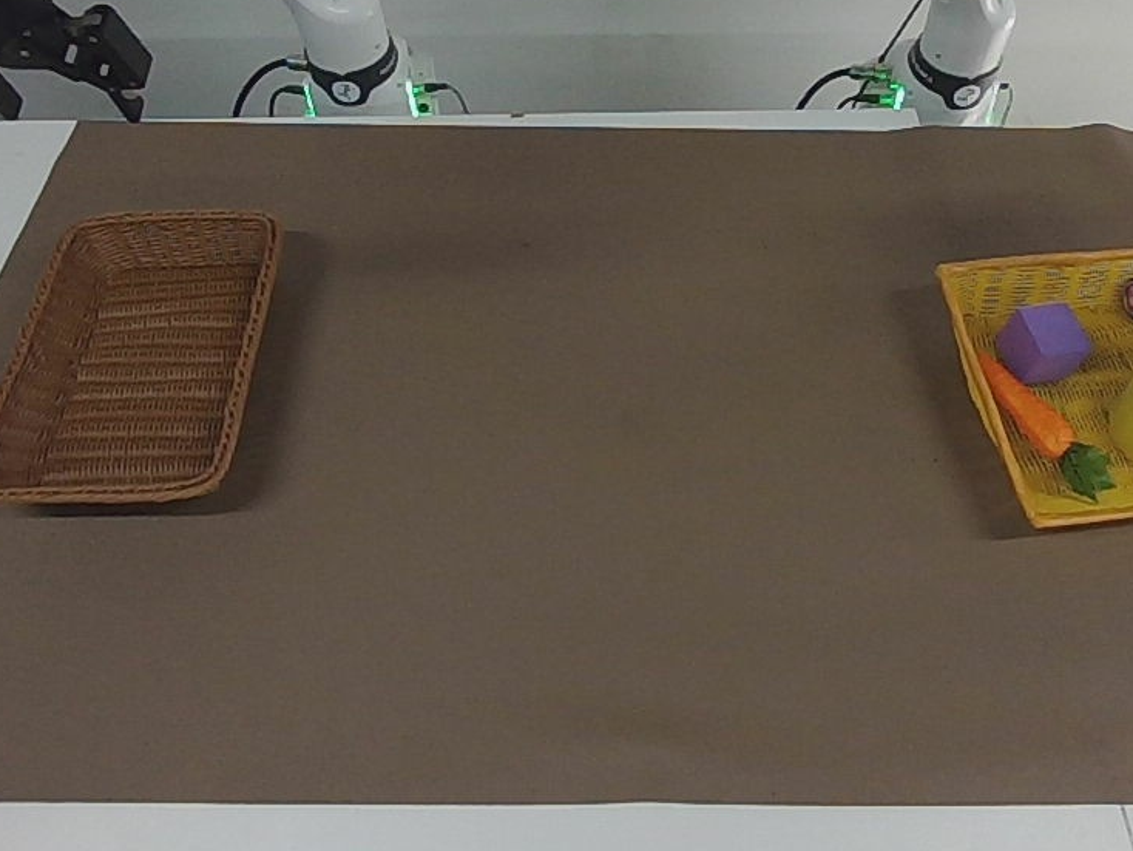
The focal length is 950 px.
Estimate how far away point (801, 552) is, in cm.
91.3
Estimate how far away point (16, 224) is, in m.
1.13
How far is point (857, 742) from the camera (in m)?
0.81
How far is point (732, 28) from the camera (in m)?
1.89
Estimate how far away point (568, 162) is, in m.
1.21
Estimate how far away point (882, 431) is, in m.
0.99
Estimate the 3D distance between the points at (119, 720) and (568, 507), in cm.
42.4
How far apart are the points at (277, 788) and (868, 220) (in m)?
0.86
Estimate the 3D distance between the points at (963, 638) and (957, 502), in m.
0.14
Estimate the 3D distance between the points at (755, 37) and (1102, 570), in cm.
130.4
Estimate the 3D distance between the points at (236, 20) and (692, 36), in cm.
88.5
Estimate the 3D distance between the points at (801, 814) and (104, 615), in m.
0.64
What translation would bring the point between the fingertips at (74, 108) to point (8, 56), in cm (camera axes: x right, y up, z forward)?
-0.1, 2.0, -7.4
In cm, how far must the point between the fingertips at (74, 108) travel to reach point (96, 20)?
11.9
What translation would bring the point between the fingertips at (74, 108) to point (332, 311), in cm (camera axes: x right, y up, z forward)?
8.4, -15.5, 34.3
